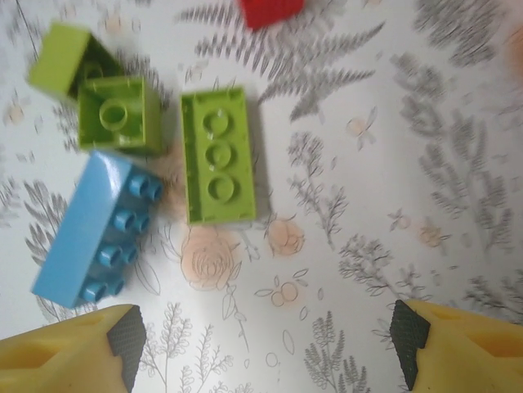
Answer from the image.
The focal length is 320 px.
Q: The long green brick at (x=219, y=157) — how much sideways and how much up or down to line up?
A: 22 mm left, 24 mm up
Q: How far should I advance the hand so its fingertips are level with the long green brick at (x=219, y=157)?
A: 76 mm
